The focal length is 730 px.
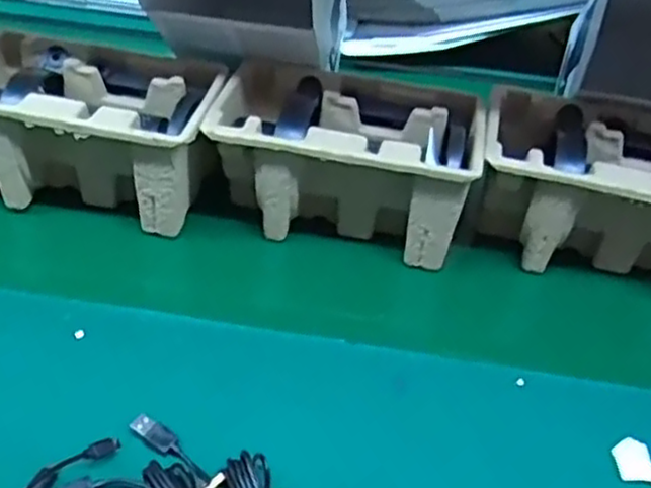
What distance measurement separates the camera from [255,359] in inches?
21.24

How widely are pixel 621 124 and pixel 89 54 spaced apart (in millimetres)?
490

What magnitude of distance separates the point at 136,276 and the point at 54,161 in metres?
0.123

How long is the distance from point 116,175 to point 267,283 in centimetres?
16.4

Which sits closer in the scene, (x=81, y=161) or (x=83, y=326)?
(x=83, y=326)

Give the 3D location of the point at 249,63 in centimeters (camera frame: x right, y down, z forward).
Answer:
(-7.1, -17.0, 67.9)

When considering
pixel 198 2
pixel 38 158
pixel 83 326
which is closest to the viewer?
pixel 83 326

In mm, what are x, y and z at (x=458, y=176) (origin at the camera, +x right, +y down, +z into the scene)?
(101, -51, 557)

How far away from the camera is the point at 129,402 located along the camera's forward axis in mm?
523

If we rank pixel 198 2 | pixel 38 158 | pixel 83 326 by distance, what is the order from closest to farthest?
pixel 83 326, pixel 38 158, pixel 198 2

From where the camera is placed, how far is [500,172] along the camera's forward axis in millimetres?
575

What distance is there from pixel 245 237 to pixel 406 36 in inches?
18.83

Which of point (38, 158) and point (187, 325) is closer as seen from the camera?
point (187, 325)

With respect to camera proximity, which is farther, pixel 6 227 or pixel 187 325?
pixel 6 227

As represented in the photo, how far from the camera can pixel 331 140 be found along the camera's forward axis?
0.583 meters

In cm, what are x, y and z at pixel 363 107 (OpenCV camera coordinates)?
(3.5, -12.5, 67.0)

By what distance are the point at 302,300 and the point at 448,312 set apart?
129mm

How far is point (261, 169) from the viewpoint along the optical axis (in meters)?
0.598

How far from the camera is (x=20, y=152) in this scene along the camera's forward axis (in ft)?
1.963

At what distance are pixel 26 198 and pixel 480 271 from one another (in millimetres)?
407

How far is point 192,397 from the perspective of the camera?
0.531 metres

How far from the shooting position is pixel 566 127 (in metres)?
0.645

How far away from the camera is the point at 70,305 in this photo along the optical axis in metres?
0.540
